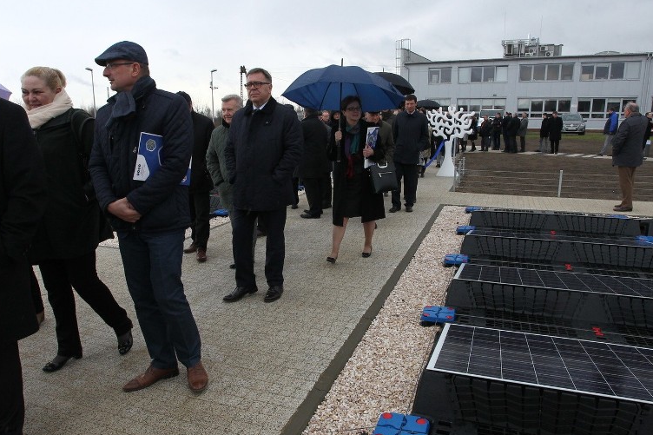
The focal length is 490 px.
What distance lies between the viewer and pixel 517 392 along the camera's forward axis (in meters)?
2.70

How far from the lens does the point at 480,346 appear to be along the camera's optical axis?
3.38 metres

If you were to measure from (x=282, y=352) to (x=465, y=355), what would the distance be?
1.39 meters

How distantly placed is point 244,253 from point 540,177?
1259 cm

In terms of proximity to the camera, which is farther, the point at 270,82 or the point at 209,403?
the point at 270,82

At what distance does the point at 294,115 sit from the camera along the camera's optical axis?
4683mm

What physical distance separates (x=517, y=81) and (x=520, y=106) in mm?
2278

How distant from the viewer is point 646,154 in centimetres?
2240

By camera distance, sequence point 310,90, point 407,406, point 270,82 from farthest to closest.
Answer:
point 310,90
point 270,82
point 407,406

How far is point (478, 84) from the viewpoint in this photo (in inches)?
1817

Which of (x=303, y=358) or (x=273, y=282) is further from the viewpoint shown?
(x=273, y=282)

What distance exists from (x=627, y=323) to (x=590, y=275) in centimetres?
108

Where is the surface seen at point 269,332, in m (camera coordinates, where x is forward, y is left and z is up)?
(4.14, 0.48, -0.98)

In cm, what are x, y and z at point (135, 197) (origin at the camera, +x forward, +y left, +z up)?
(292, 114, 12)

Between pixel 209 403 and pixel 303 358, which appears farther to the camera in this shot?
pixel 303 358

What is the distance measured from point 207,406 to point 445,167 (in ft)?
42.7

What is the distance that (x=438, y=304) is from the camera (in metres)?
4.71

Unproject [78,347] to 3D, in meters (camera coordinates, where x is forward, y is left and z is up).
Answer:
(3.71, 1.89, -0.99)

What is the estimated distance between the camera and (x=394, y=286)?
207 inches

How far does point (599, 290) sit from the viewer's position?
14.9 feet

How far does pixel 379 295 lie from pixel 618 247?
3109 mm

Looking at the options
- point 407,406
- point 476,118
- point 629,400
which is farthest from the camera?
point 476,118

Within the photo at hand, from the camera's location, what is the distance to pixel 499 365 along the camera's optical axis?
10.1ft
